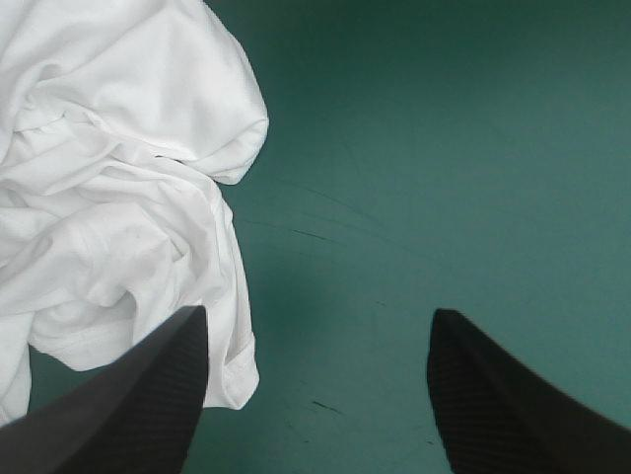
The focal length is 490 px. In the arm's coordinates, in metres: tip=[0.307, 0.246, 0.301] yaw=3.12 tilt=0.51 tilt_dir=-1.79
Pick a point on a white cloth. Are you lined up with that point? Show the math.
White cloth: pixel (132, 103)
Going straight down, the gripper lands at: (280, 304)
Gap right in the image ~ -0.092 m
Gap up in the image ~ 0.117 m
Image right, in the arm's axes = (cos(yaw), sin(yaw)) = (cos(3.12), sin(3.12)) = (-1.000, 0.022)
Image up, in the arm's axes = (-sin(yaw), cos(yaw)) = (-0.022, -1.000)
Move = gap right * image right + gap up * image up = -0.092 * (-1.000, 0.022) + 0.117 * (-0.022, -1.000) = (0.089, -0.119) m
Goal = tip + move = (0.307, 0.246) + (0.089, -0.119) = (0.396, 0.127) m
Length of the move = sqrt(0.089**2 + (-0.119)**2) = 0.149 m
Lined up (within 0.02 m)? 0.149 >= 0.02, so no
